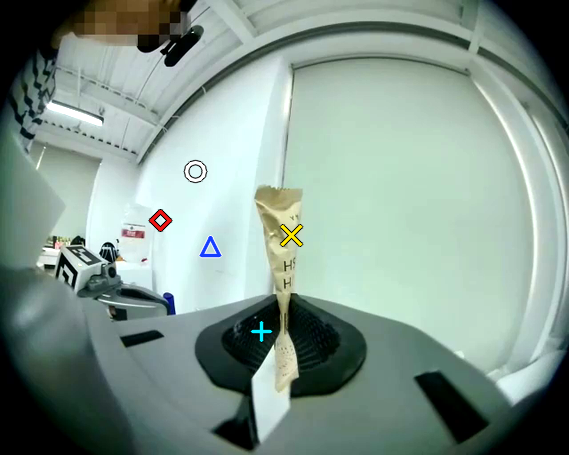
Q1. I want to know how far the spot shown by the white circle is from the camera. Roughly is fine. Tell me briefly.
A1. Somewhere near 672 mm.

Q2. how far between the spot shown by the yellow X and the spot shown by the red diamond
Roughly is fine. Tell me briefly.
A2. Close to 1248 mm.

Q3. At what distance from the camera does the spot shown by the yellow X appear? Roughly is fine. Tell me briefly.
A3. Around 91 mm.

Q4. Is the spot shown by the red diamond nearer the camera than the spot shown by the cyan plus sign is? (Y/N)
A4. N

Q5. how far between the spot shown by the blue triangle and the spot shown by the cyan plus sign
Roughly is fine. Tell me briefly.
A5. Roughly 529 mm.

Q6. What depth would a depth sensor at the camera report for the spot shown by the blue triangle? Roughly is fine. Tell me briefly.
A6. Maybe 514 mm.

